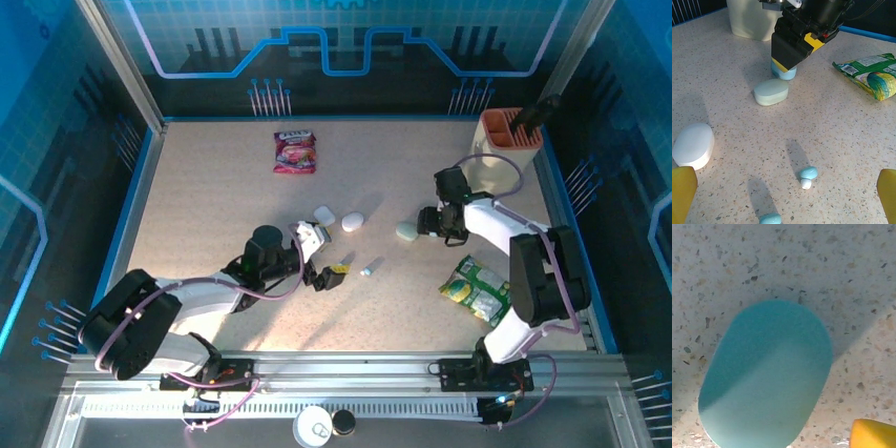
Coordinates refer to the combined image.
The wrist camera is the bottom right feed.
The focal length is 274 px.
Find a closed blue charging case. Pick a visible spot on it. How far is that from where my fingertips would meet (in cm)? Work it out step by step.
Where the fingertips would meet: pixel (758, 434), depth ≈ 9.3 cm
Closed blue charging case: pixel (765, 375), depth ≈ 9.3 cm
Ahead = object depth - fingertip depth = 9.3 - 9.3 = 0.0 cm
Right of the fingertips ≈ 0.2 cm
Down from the fingertips ≈ -2.0 cm
Total distance = √(ahead² + right² + down²) = √(0.0² + 0.2² + (-2.0)²) = 2.0 cm
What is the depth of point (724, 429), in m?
0.098
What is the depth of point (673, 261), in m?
0.119
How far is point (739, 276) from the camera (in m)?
0.118
